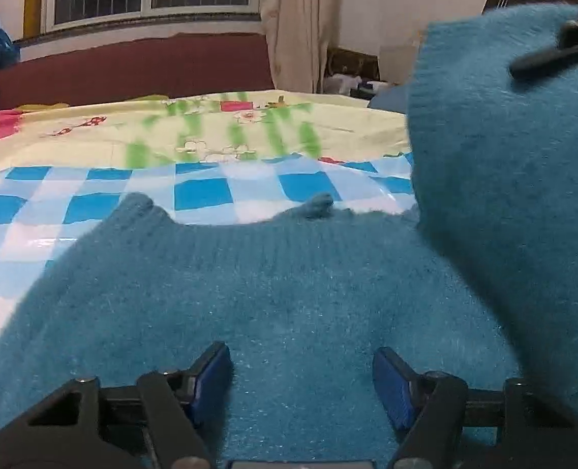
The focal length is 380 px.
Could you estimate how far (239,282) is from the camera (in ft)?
0.637

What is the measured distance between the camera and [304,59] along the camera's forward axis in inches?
70.97

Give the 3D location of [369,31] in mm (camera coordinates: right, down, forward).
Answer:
(468, -1228, 2013)

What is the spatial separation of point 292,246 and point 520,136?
5.42 inches

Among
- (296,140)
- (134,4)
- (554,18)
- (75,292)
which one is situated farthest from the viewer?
(134,4)

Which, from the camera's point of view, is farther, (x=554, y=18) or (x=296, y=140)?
(x=296, y=140)

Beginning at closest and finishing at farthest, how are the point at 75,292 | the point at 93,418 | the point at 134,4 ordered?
the point at 93,418, the point at 75,292, the point at 134,4

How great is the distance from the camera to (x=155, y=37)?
5.840 ft

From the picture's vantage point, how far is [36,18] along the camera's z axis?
1552mm

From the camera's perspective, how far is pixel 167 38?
1.737m

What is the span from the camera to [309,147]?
0.538 m

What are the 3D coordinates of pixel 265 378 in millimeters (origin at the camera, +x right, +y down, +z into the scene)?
(-10, 57, 145)

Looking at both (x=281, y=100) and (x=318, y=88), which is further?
(x=318, y=88)

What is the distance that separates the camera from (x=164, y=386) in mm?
91

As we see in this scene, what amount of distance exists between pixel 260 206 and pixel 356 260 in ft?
0.504

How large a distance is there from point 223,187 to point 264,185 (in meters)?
0.040

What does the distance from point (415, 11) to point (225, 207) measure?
1.905m

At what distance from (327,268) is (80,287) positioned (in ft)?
0.435

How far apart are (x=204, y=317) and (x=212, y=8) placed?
2.203 meters

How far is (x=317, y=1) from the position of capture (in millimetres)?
1754

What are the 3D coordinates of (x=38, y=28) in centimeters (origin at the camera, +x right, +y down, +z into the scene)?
(-142.9, -122.5, 159.4)

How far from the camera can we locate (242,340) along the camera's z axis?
0.162m

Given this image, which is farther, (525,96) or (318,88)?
(318,88)
